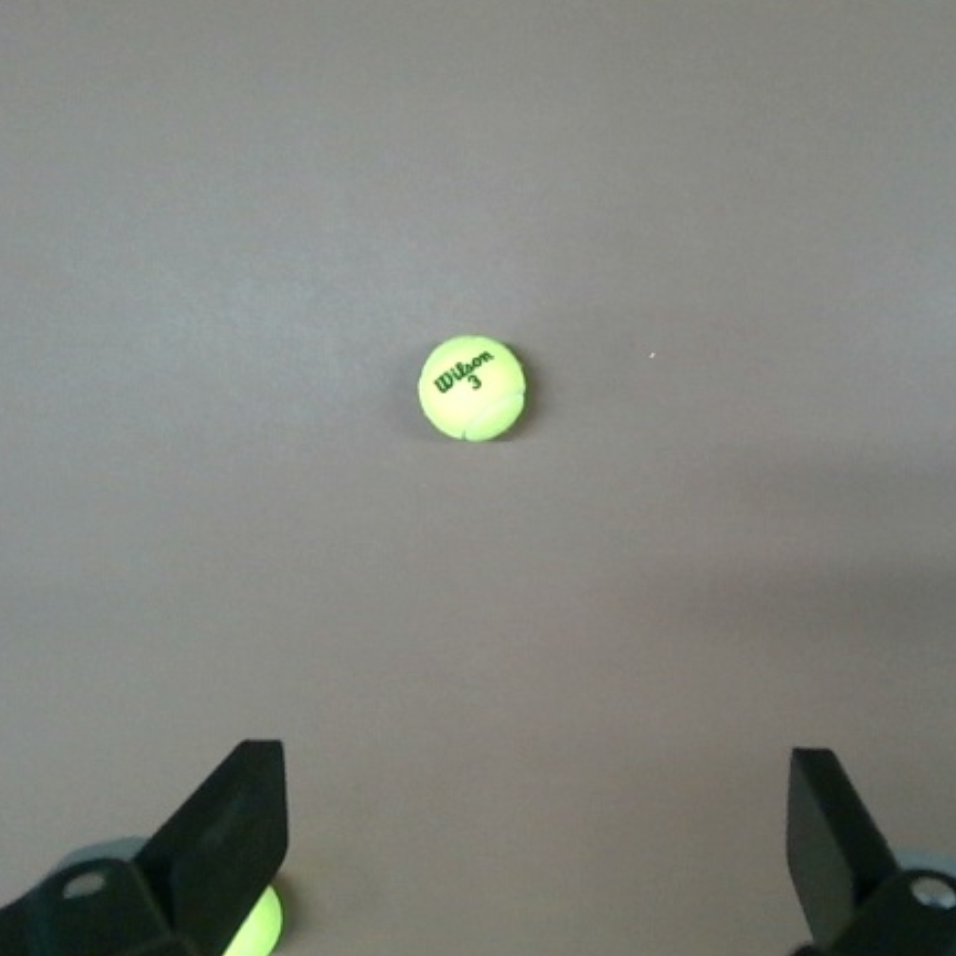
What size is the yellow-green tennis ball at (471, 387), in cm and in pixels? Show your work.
True size ≈ 6.6 cm
Edges: (471, 336), (471, 440)
Apparent size = 440 − 336 = 104 px
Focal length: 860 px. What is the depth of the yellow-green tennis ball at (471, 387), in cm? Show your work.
Distance = focal length × true size ÷ apparent size = 860 × 6.6 ÷ 104 = 54.6 cm
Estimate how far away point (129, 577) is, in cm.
61.0
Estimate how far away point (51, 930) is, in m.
0.100
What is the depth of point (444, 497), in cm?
60.2
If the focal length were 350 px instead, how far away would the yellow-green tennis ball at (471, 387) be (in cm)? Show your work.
Distance = focal length × true size ÷ apparent size = 350 × 6.6 ÷ 104 = 22.2 cm
